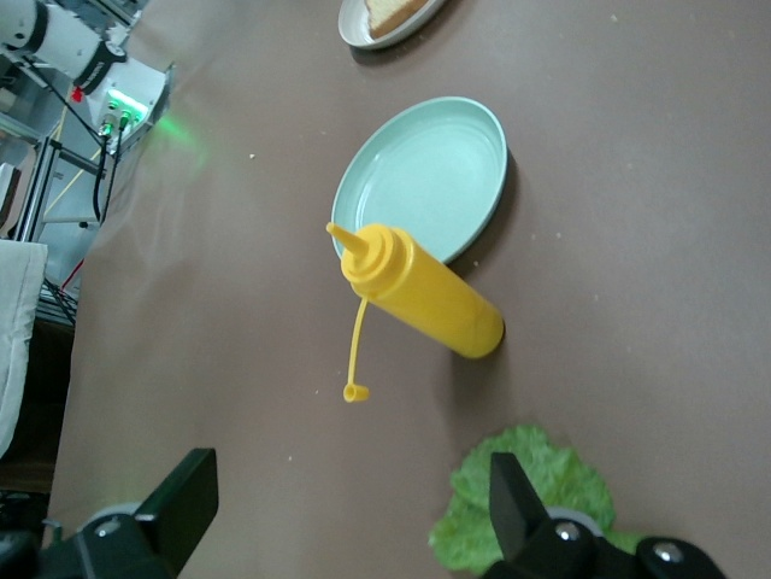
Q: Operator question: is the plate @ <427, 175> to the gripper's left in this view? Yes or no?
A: no
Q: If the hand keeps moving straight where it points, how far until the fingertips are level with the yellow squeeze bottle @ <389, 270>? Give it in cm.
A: 10.5 centimeters
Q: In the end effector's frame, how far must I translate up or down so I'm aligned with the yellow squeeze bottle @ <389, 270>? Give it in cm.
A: up: 6.0 centimeters
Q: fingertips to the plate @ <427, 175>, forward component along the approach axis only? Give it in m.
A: 0.323 meters
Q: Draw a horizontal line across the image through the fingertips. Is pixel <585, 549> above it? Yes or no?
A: no
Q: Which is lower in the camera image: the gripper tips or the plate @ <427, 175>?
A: the gripper tips
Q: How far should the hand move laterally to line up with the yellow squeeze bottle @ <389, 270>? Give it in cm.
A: right: 1.2 centimeters
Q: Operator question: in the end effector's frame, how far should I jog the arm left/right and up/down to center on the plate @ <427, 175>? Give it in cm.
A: right: 5.2 centimeters, then up: 14.0 centimeters
